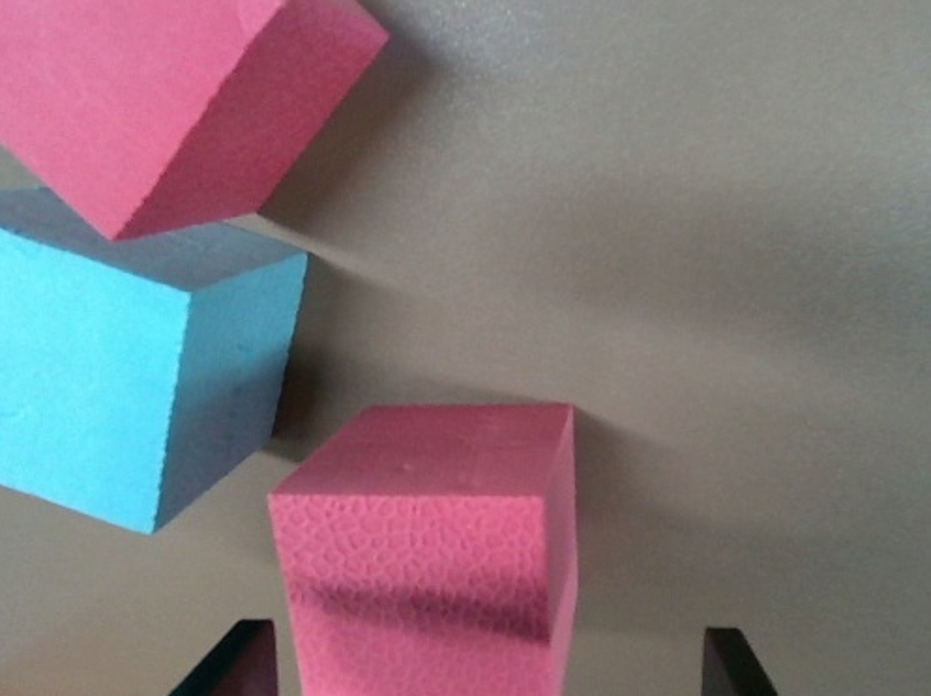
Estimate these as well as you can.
Is a left pan the correct fix for the light blue block located at <107, 373> being off-centre? Answer: Yes.
Put a dot at the midpoint of the red block located at <424, 530> and the light blue block located at <107, 373>: is the red block located at <424, 530> to the dot's right or left? Answer: Right.
